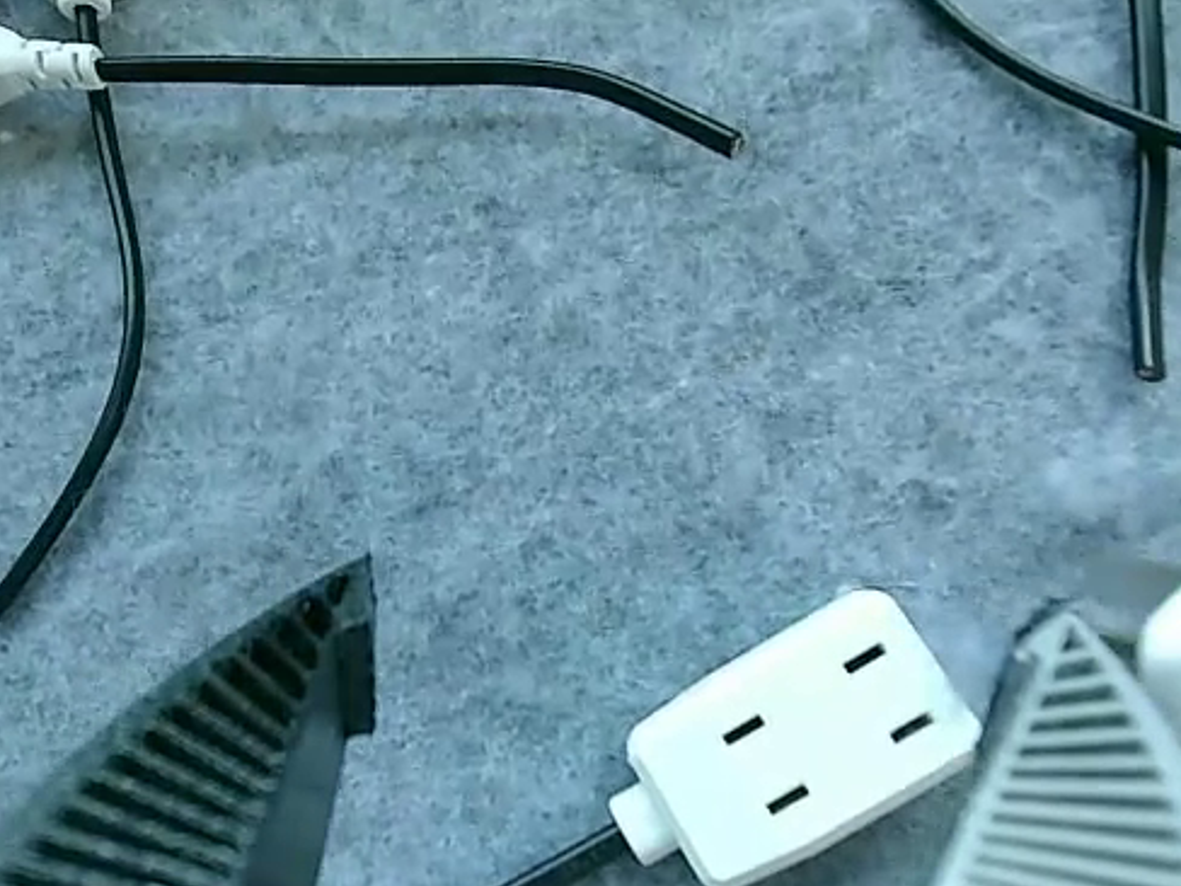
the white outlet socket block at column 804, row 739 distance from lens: 6.6 inches.
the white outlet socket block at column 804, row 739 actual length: 2.2 inches.
